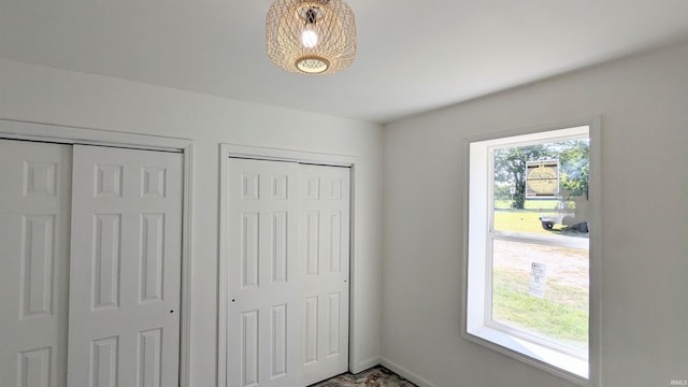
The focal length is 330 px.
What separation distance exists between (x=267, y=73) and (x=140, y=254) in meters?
1.47

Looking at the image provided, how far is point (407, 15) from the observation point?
4.44 feet

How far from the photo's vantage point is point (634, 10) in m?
1.30

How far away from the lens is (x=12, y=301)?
185cm

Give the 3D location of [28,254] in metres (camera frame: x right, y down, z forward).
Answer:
(-1.84, 0.35, 1.90)

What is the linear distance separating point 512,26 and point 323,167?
194cm

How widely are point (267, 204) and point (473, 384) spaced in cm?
212

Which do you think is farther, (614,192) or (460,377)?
(460,377)

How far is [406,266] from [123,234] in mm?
2287

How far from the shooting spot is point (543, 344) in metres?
2.29

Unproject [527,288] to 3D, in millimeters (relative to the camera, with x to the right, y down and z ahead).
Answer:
(1371, 712, 2439)

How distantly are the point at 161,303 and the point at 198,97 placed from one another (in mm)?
1477

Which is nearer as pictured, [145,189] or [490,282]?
[145,189]

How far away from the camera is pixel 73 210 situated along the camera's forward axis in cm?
199

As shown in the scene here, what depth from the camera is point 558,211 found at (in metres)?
2.20

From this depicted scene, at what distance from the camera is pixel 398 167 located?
3.20m

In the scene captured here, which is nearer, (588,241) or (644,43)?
(644,43)

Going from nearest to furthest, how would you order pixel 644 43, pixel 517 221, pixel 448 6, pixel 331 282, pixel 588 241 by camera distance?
pixel 448 6 → pixel 644 43 → pixel 588 241 → pixel 517 221 → pixel 331 282

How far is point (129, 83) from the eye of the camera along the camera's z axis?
2.12m

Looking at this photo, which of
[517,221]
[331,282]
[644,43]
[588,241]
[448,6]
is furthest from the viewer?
[331,282]

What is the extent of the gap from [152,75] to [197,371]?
204cm

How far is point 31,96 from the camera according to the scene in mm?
1860

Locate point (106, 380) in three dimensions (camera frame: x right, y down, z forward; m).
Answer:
(-1.51, 1.19, 2.08)
